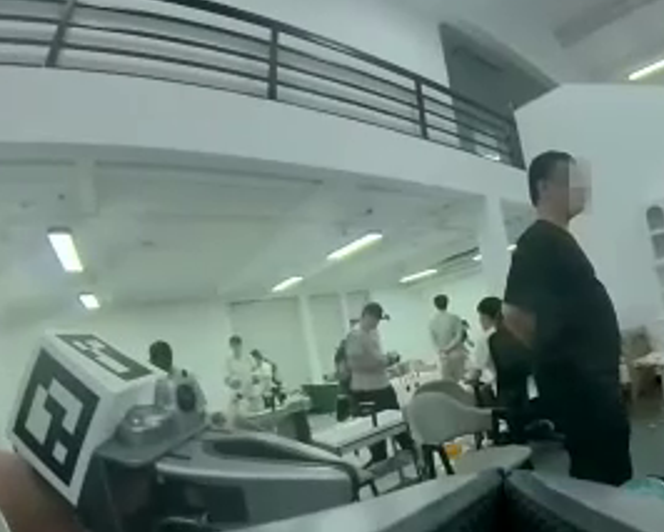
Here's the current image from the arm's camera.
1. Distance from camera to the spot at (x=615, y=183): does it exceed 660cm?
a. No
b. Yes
a. No
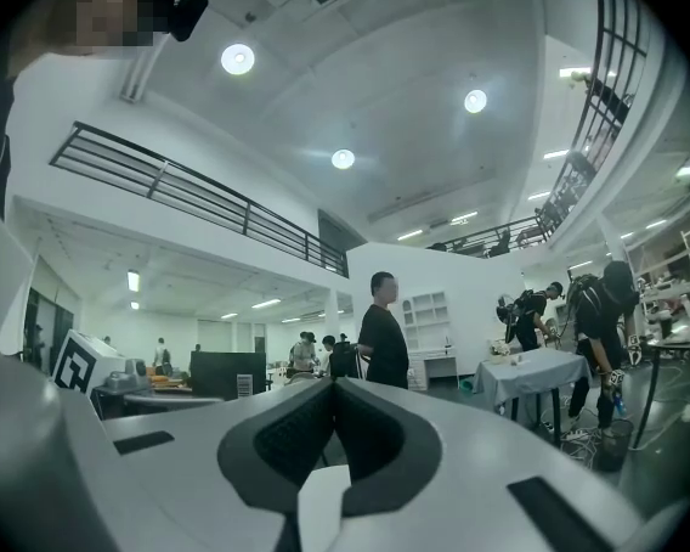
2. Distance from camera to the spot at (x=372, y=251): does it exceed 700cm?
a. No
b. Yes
a. No
